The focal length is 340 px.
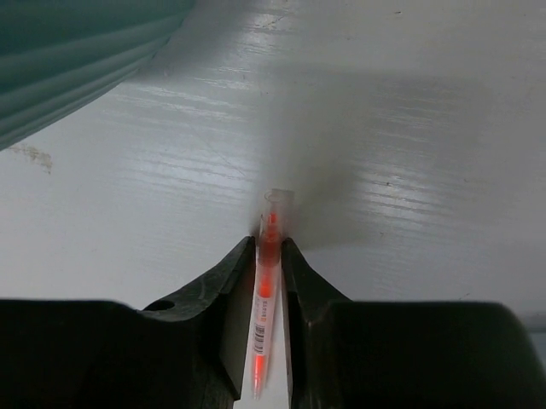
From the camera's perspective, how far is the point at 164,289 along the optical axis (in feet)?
0.57

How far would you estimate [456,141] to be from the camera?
0.374 ft

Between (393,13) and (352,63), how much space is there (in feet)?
0.06

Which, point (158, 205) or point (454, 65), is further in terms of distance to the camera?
point (158, 205)

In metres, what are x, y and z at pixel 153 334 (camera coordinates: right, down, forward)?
(-0.016, 0.017, 0.043)

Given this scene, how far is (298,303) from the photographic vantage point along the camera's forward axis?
0.08 meters

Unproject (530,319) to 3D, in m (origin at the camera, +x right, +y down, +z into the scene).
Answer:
(0.116, 0.055, 0.154)

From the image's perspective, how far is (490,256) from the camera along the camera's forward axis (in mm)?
139

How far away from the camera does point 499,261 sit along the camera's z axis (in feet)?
0.46

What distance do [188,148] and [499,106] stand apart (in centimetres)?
10.8

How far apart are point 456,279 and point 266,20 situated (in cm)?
13.0

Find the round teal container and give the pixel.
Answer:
(77,51)

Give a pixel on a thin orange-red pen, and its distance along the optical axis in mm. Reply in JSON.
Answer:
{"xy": [266, 294], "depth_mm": 159}

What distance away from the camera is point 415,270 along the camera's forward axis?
147 mm

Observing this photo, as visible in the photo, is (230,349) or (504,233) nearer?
(230,349)

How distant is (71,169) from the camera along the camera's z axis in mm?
141

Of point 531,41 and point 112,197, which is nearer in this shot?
point 531,41

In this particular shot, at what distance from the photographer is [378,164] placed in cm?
12.3

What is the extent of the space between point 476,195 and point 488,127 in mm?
27
